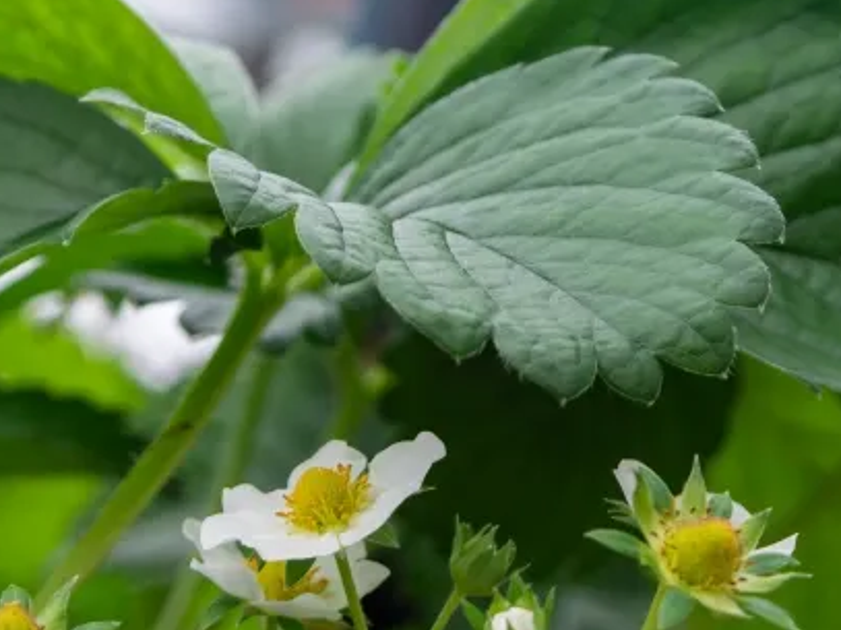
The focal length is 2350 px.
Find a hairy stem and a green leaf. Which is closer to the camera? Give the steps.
Hairy stem: at (174, 432), depth ≈ 31.9 cm
Green leaf: at (540, 199), depth ≈ 28.5 cm
Comparison: 28.5 < 31.9
Answer: green leaf
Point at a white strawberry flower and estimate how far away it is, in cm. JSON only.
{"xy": [323, 500], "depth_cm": 27.4}
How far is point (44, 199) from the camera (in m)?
0.319
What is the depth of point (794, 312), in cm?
31.4
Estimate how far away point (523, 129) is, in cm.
29.6
